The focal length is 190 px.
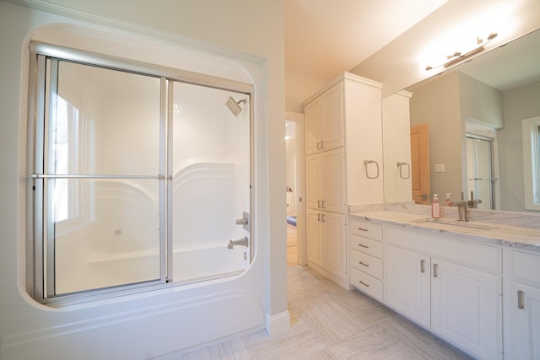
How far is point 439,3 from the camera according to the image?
1.79m

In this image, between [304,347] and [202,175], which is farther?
[202,175]

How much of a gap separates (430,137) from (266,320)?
2329 millimetres

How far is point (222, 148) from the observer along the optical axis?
236 centimetres

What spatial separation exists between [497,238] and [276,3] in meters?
2.21

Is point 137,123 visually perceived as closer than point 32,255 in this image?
No

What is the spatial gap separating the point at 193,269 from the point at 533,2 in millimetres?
3542

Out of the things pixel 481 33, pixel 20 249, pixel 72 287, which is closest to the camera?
pixel 20 249

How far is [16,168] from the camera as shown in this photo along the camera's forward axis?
100 cm

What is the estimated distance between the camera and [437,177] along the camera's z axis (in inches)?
73.5

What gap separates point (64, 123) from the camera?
1439 millimetres

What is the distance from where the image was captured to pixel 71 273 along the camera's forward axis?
4.51 ft

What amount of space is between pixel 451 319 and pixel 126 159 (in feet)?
9.70

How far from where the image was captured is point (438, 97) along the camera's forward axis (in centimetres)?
185

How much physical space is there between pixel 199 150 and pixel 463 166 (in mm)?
2721

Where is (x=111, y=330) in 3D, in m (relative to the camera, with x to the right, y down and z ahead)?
(-0.95, 0.90, 1.12)

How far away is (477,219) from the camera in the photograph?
156 centimetres

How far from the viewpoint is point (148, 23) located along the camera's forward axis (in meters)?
1.17

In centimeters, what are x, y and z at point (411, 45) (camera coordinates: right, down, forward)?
(157, -149, 208)

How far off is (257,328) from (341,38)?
10.0 ft

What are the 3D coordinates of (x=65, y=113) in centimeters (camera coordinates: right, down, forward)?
(-156, -51, 143)

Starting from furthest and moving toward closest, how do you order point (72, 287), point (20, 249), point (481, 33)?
point (481, 33) > point (72, 287) > point (20, 249)

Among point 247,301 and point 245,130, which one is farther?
point 245,130
